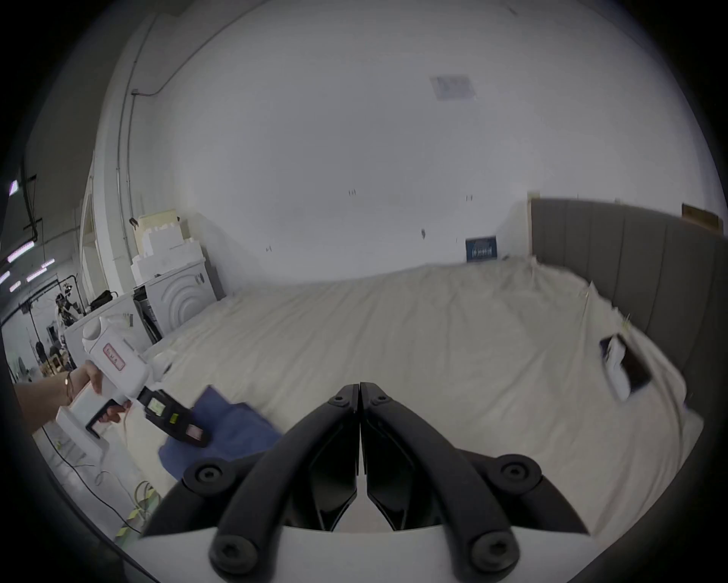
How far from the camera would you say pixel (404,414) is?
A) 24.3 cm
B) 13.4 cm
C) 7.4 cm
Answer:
C
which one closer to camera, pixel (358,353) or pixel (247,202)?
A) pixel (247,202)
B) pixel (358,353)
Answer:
B
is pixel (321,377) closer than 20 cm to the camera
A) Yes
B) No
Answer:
B
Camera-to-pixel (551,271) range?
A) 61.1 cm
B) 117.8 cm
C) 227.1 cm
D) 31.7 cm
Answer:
A
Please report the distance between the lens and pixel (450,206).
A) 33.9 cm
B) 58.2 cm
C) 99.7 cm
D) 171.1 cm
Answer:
C
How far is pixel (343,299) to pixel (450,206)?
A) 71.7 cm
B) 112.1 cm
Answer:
A
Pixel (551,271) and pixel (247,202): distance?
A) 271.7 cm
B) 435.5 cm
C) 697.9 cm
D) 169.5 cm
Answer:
D
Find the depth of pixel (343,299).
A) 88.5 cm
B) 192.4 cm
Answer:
A
